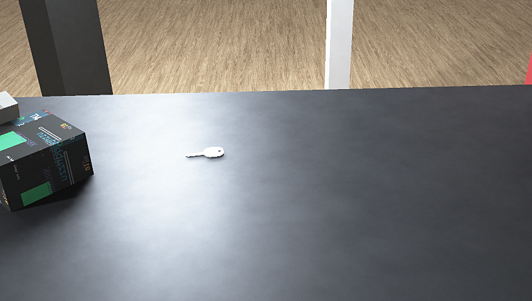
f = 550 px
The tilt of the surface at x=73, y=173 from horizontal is 90°.
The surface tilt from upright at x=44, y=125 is 90°.
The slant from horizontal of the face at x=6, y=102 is 16°.
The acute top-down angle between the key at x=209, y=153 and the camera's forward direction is 80°.
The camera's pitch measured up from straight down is 60°.
